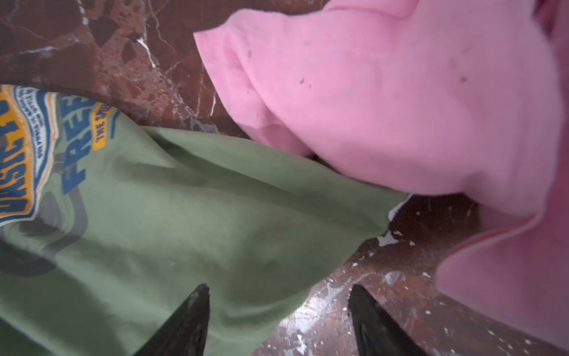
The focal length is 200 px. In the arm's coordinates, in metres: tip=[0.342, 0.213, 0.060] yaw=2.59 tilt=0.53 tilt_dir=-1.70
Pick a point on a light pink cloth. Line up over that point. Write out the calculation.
Light pink cloth: at (415, 90)
Where the gripper would land: (291, 256)
Gap right in the picture ≈ 0.062 m
Gap up in the picture ≈ 0.086 m
Picture right, in the arm's axes = (cos(yaw), sin(yaw)) = (cos(2.59), sin(2.59)) = (-0.852, 0.524)
Picture up, in the arm's axes = (-sin(yaw), cos(yaw)) = (-0.524, -0.852)
Move = gap right * picture right + gap up * picture up = 0.062 * (-0.852, 0.524) + 0.086 * (-0.524, -0.852) = (-0.098, -0.041) m
Goal = tip + move = (0.342, 0.213) + (-0.098, -0.041) = (0.244, 0.172) m
Distance to move = sqrt((-0.098)^2 + (-0.041)^2) = 0.106 m
Already lined up (within 0.02 m)? 0.106 >= 0.02, so no
